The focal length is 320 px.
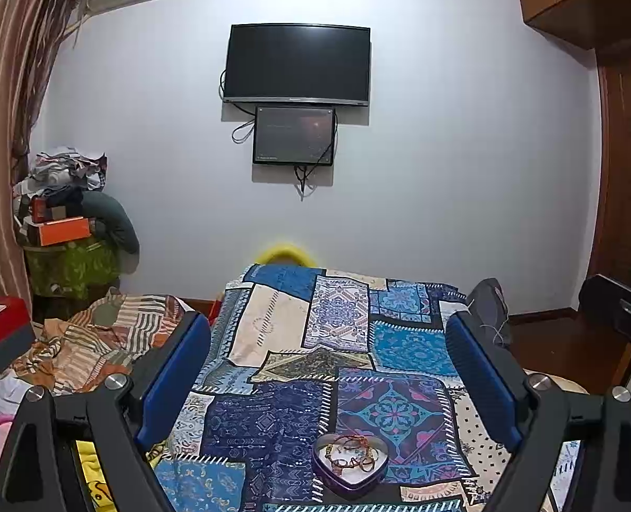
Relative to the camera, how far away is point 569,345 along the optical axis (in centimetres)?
155.6

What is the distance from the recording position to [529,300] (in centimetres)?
184.9

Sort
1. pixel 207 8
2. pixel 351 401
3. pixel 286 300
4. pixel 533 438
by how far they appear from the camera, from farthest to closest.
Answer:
pixel 207 8 > pixel 286 300 > pixel 351 401 > pixel 533 438

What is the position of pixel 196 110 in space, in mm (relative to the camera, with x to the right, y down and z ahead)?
(-647, -762, 1512)

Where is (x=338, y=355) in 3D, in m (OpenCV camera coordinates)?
(0.049, 0.222, 0.693)

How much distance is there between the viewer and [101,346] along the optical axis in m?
0.812

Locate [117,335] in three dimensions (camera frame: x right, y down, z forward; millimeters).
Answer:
(-681, 288, 937)

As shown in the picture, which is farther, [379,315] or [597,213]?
[597,213]

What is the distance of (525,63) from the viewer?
142.5 centimetres

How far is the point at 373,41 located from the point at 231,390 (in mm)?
1703

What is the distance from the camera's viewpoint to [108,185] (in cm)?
159.4

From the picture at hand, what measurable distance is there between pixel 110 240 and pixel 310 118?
127.5 centimetres

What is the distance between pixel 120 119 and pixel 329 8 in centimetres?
134.3

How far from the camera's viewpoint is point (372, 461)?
1.158 ft

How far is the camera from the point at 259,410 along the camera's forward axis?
1.573ft

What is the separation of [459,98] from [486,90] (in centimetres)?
19.6

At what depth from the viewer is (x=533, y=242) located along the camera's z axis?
1.732m

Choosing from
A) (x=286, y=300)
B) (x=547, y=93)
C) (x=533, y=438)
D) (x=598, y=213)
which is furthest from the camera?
(x=598, y=213)

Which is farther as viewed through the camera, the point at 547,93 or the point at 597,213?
the point at 597,213

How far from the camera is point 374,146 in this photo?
1.577m

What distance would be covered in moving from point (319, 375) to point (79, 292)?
136.2 cm

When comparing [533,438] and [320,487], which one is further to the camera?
[320,487]

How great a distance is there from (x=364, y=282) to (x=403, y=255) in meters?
0.765
